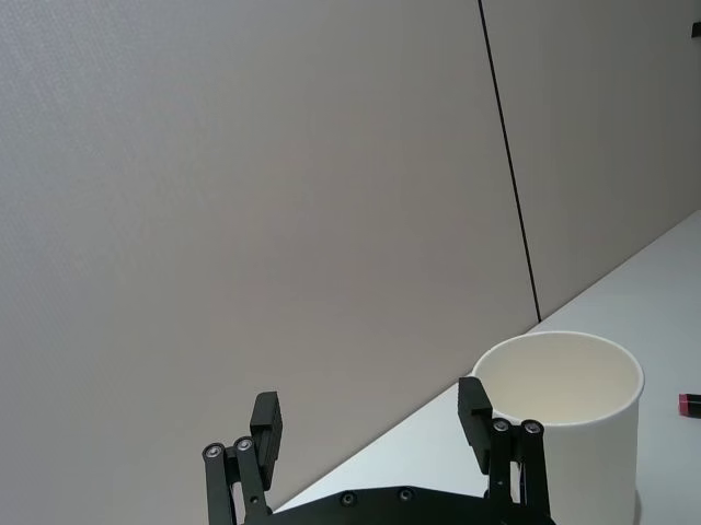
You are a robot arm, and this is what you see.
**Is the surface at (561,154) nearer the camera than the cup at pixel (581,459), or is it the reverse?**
The cup at pixel (581,459)

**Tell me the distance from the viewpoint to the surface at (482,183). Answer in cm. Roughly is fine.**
44 centimetres

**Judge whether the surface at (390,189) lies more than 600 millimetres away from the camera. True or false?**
False

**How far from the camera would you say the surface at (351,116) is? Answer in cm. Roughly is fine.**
36 centimetres

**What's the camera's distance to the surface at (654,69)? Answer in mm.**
574 millimetres

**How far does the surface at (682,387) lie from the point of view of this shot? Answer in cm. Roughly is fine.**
36 centimetres

